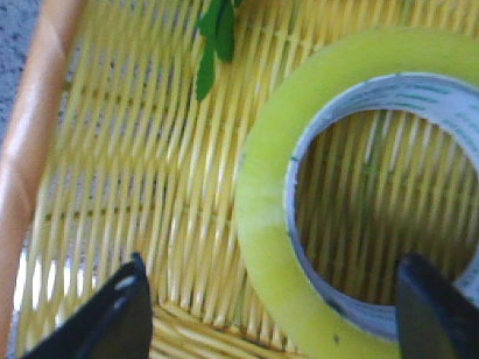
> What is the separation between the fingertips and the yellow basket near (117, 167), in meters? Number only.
0.11
